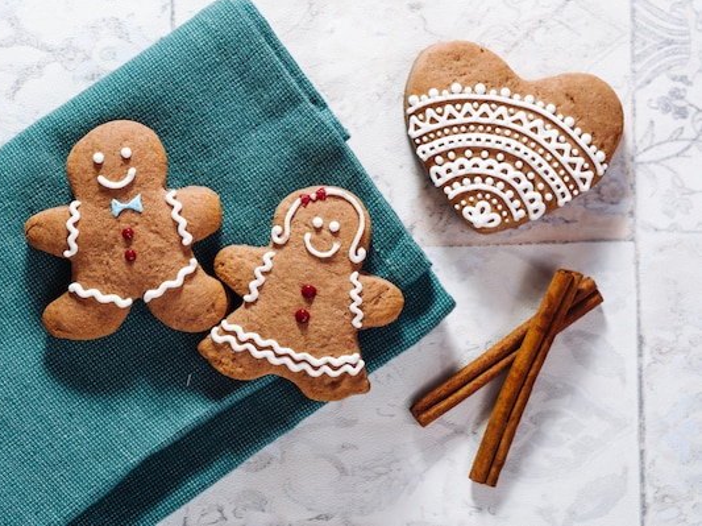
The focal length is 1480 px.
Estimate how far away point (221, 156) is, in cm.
53.2
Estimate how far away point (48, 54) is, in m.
0.56
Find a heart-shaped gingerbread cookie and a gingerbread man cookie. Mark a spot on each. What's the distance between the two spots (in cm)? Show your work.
Heart-shaped gingerbread cookie: at (507, 133), depth ≈ 54.7 cm
Gingerbread man cookie: at (128, 239), depth ≈ 51.2 cm
Gap across the image ≈ 14.2 cm
Depth gap = 54.7 - 51.2 = 3.5 cm
Total distance = √(gap across the image² + depth gap²) = √(14.2² + 3.5²) = 14.6 cm
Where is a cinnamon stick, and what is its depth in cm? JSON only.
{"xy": [523, 376], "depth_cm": 55.9}
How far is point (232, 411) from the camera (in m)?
0.54
